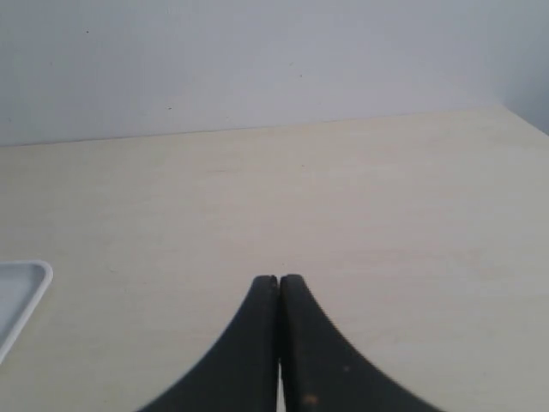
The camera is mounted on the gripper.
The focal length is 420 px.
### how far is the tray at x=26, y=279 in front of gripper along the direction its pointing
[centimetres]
25 centimetres.

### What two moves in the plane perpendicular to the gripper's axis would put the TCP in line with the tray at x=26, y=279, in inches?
9 inches to the left; 6 inches down.

